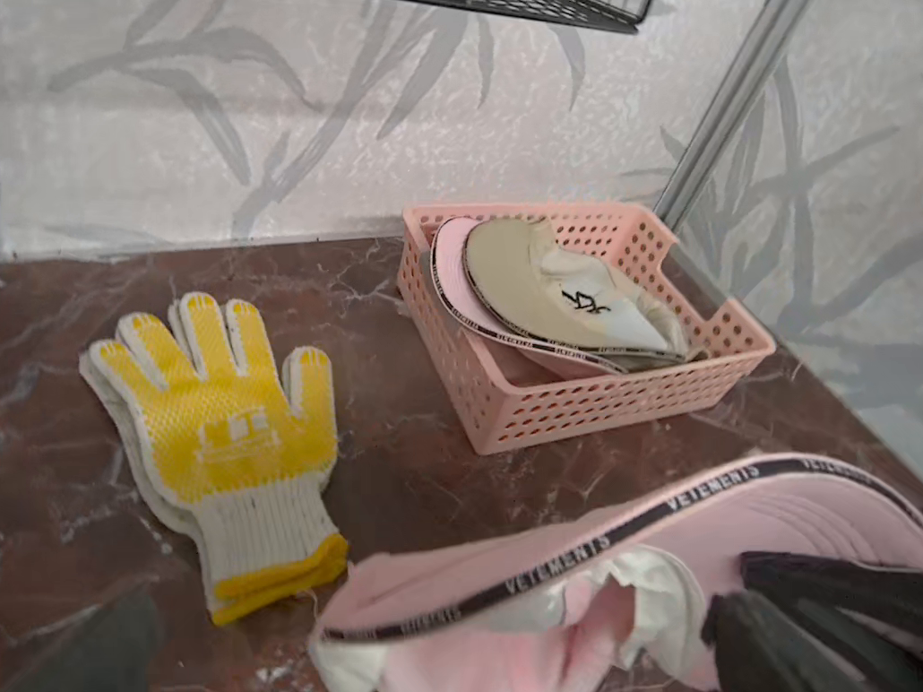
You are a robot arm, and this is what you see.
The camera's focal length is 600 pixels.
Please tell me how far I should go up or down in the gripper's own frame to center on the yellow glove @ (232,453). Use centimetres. down by 18.4 centimetres
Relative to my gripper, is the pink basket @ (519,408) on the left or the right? right
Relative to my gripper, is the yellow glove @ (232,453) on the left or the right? left
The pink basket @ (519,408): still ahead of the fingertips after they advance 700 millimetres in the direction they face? no
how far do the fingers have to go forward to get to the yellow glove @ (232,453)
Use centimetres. 24.5 centimetres
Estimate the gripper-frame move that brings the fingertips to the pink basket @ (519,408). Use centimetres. right by 6.4 centimetres; down by 18.1 centimetres; forward by 28.5 centimetres
